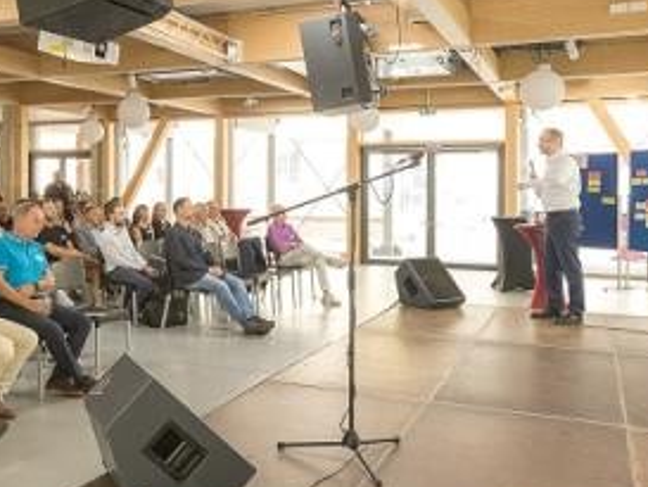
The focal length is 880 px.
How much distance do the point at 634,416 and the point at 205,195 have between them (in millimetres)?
12877

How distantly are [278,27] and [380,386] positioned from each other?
4268 mm

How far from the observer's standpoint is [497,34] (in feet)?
23.6

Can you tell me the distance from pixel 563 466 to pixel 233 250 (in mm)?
6001

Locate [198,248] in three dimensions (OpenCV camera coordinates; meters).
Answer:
(-1.04, 0.04, 7.21)

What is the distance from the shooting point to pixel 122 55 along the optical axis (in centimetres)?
846

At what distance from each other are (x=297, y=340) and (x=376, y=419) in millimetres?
2999

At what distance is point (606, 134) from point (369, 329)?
764cm

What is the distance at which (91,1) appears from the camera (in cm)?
277

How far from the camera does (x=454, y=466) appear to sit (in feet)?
10.4

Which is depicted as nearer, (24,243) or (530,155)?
(24,243)

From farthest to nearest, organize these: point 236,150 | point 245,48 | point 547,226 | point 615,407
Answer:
1. point 236,150
2. point 245,48
3. point 547,226
4. point 615,407

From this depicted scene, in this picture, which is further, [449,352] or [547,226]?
[547,226]

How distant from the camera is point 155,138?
1415 centimetres

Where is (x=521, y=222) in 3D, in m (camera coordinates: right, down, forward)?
(1.98, -0.21, 9.43)

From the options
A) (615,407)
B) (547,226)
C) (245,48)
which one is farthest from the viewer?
(245,48)

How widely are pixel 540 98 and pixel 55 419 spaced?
17.0ft

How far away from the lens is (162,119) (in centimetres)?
1389

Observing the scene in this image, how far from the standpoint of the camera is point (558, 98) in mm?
7816

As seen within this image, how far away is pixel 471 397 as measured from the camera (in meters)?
4.26

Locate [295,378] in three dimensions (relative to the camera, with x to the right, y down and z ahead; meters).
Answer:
(-0.15, 0.69, 4.51)

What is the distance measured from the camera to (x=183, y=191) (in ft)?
52.4
